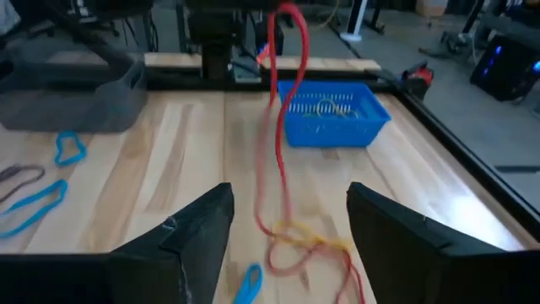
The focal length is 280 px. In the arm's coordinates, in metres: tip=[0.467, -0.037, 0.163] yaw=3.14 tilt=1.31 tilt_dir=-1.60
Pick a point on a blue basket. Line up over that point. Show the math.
Blue basket: at (319, 117)
Where the gripper would land: below the image
Error right in the image ≈ 0.066 m
Error up in the image ≈ 0.251 m
Image right, in the arm's axes = (cos(yaw), sin(yaw)) = (cos(3.14), sin(3.14)) = (-1.000, 0.002)
Image up, in the arm's axes = (-sin(yaw), cos(yaw)) = (-0.002, -1.000)
Move = error right · image right + error up · image up = 0.066 · (-1.000, 0.002) + 0.251 · (-0.002, -1.000) = (-0.067, -0.251) m
Goal = tip + move = (0.467, -0.037) + (-0.067, -0.251) = (0.400, -0.288) m
Distance to move = √((-0.067)² + (-0.251)²) = 0.260 m
Lined up to begin with (within 0.02 m)? 0.260 ≥ 0.02, so no
